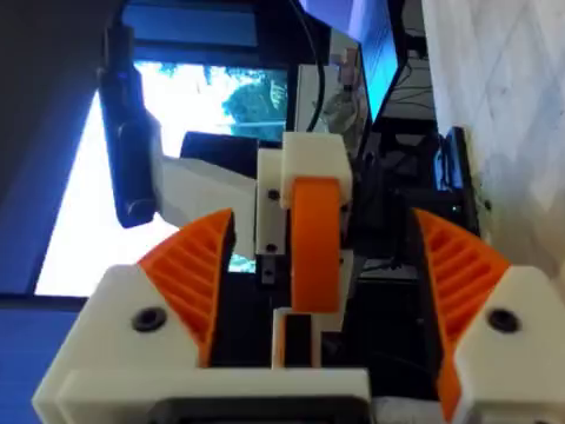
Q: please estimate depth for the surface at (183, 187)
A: 0.321m
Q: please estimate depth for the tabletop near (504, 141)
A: 0.348m
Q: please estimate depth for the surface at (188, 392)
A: 0.095m
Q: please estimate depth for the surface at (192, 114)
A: 3.279m
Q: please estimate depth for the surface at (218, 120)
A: 3.285m
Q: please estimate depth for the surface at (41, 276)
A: 2.563m
